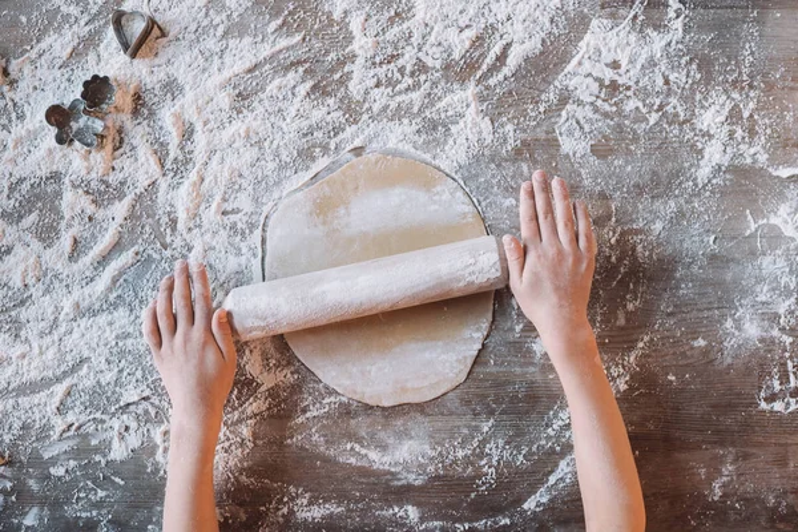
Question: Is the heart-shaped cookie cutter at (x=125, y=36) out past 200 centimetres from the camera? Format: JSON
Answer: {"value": false}

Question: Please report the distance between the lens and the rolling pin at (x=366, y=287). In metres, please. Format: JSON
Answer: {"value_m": 0.746}

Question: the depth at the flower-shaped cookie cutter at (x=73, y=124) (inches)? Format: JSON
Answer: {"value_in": 32.2}

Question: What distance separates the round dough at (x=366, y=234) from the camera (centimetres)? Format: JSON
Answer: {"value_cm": 80.0}

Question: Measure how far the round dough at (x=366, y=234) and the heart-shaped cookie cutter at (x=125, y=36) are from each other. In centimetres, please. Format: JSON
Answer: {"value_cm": 28.1}

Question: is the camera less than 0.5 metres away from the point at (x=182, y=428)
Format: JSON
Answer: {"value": false}

